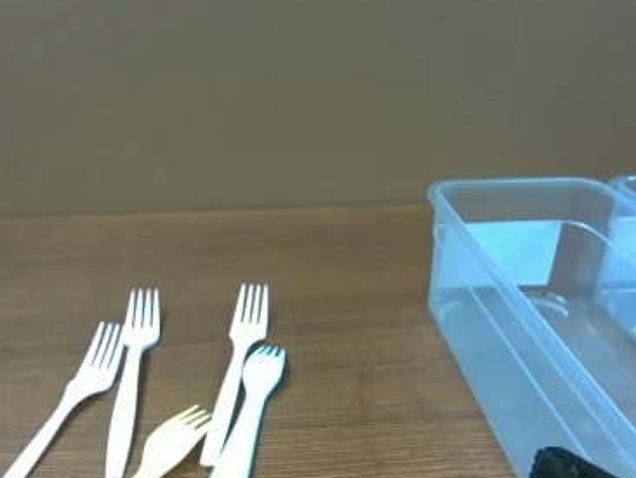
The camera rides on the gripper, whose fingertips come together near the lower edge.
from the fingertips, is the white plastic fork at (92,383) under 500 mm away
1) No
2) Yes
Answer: 2
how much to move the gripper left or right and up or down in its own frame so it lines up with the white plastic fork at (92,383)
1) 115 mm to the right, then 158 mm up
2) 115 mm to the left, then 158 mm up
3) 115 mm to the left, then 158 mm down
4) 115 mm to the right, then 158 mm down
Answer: 3
